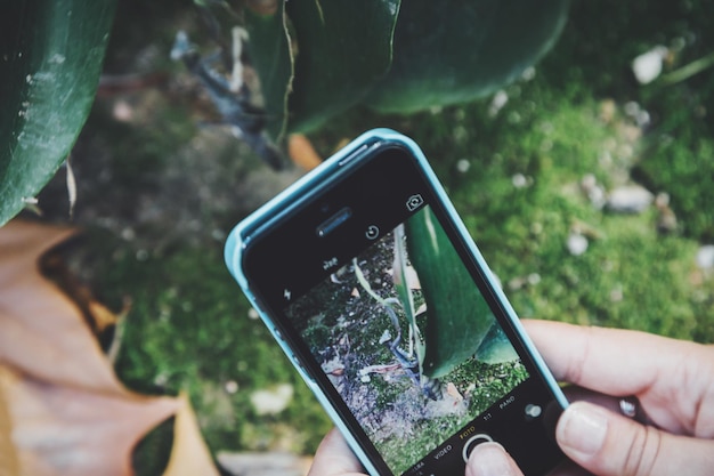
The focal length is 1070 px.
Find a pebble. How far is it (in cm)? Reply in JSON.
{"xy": [630, 199], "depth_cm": 57.5}
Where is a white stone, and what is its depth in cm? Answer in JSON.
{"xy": [272, 400], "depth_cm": 56.2}
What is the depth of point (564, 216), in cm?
57.3
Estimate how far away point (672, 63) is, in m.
0.587
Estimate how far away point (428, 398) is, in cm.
46.6
